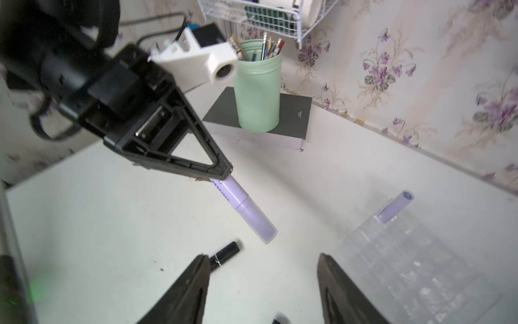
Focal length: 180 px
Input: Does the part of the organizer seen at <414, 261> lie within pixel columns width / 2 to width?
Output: yes
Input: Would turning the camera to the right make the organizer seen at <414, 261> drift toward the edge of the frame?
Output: no
